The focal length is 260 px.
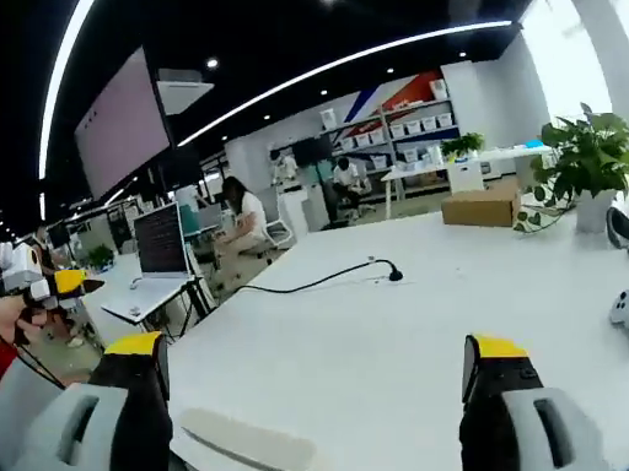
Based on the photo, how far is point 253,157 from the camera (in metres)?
5.870

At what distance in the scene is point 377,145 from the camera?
529.1 centimetres

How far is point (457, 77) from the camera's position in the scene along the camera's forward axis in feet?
13.347

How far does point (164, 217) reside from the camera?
0.786 m

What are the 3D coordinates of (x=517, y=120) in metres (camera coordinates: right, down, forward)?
(4.118, -2.239, 3.652)

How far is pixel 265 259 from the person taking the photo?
2673 millimetres

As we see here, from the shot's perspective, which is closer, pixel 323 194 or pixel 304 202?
pixel 304 202

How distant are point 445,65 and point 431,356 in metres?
5.874

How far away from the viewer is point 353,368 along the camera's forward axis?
1.326ft

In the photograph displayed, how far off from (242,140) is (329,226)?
3.103 meters

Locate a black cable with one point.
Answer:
(396, 274)

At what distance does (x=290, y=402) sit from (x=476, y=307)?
15.42 inches

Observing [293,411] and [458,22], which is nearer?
[293,411]

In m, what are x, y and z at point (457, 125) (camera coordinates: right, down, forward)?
(2.918, -2.190, 4.359)

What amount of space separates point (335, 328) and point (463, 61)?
5919mm

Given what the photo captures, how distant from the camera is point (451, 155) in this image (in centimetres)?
295.9

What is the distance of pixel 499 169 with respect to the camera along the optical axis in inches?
141.61
